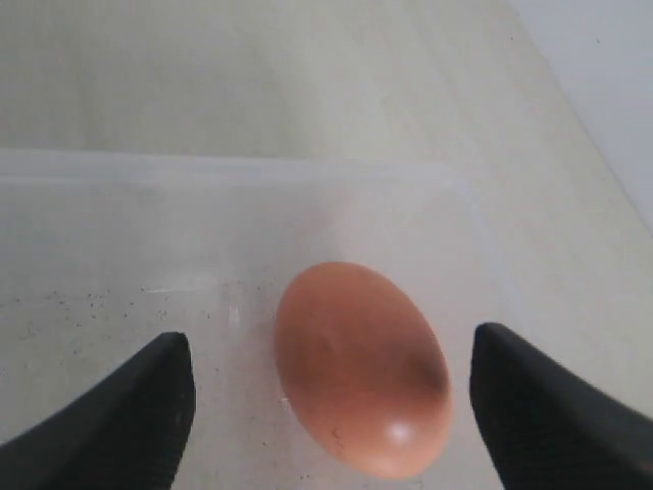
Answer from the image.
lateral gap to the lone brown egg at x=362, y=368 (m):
right by 0.007
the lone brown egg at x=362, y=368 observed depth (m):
0.118
